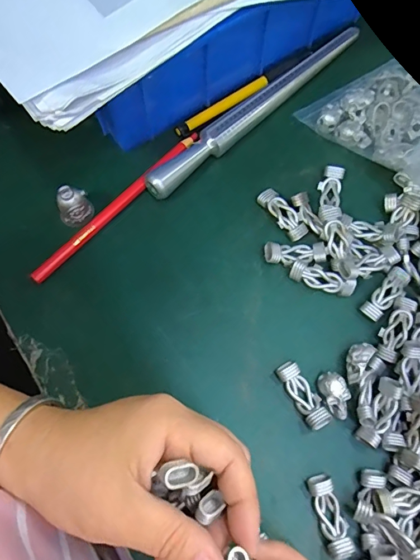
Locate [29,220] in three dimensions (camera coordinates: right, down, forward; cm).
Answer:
(-13.9, -4.6, 33.1)

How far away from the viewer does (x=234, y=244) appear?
1.062 ft

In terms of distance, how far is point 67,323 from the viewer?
0.306 meters

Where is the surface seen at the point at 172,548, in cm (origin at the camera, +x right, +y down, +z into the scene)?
(-1.6, 11.6, 18.5)

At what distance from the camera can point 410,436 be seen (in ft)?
0.887

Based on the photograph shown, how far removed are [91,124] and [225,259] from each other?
0.156 m

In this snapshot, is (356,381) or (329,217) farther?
(329,217)

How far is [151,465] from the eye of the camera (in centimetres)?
18.9

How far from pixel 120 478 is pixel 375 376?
7.16 inches

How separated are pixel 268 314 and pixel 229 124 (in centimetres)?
15.0

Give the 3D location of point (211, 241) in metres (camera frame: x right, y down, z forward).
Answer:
(0.001, -0.029, 0.325)

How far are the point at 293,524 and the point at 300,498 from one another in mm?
15

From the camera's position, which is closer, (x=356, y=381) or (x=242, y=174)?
(x=356, y=381)

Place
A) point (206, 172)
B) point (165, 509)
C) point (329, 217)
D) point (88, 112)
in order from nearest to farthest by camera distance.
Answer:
point (165, 509)
point (88, 112)
point (329, 217)
point (206, 172)

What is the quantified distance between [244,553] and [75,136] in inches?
12.27

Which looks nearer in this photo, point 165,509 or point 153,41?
point 165,509

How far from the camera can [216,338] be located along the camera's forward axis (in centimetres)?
30.5

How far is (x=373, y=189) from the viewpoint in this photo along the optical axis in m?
0.340

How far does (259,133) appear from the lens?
354 millimetres

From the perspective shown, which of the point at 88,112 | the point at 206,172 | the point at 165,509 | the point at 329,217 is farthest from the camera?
the point at 206,172

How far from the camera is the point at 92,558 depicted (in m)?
0.245

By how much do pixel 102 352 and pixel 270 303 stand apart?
12.4cm

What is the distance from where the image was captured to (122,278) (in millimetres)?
317
